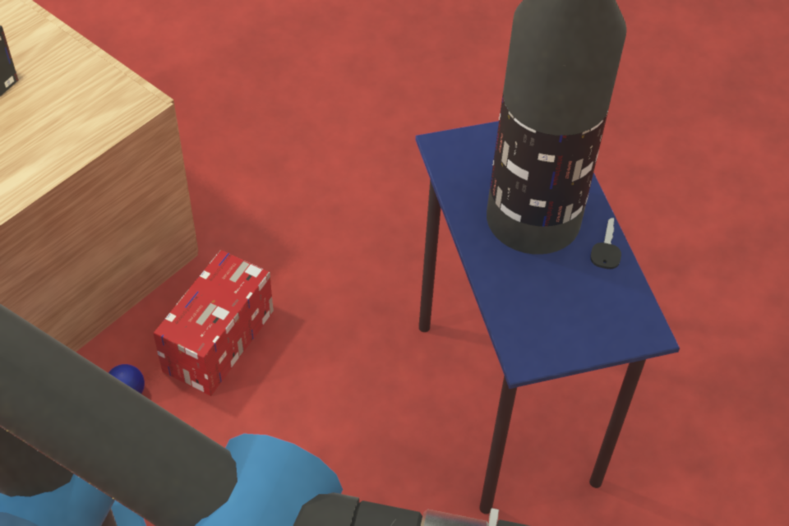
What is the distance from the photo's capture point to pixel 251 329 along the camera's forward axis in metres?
1.35

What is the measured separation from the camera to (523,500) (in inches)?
49.53

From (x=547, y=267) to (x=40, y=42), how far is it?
0.61 m

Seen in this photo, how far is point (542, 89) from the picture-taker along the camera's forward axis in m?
0.93

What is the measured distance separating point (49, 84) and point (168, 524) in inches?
22.85

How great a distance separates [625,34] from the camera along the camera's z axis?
0.92 meters

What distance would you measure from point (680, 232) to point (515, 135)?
0.57 m

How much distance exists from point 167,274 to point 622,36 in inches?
27.34

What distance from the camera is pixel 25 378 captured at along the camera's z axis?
0.85m

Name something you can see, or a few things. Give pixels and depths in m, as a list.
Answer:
- key (606, 251): 1.083 m

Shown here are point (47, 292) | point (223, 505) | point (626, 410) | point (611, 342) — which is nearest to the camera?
point (223, 505)

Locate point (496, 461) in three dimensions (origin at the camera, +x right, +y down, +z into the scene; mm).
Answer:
(99, 192, 1156)

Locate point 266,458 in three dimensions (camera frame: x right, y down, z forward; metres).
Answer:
(-0.093, 0.142, 0.872)

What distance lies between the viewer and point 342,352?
4.476ft

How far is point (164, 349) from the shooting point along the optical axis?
129.6 cm

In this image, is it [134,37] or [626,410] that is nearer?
[626,410]

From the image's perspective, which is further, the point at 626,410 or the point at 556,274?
the point at 626,410

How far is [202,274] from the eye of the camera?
1329 millimetres
